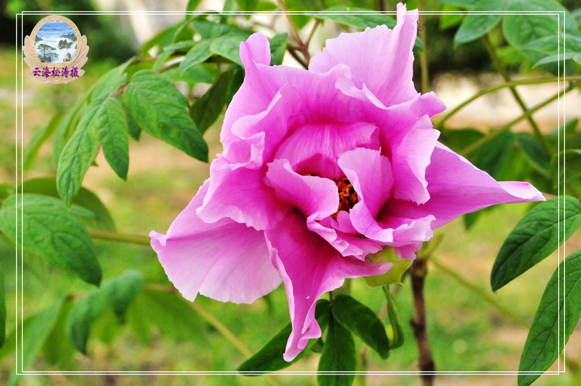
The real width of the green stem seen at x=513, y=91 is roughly 4 mm.
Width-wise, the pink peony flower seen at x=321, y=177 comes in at 158 mm.
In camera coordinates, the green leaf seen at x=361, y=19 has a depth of 479 mm.
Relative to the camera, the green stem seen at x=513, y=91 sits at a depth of 623 mm.
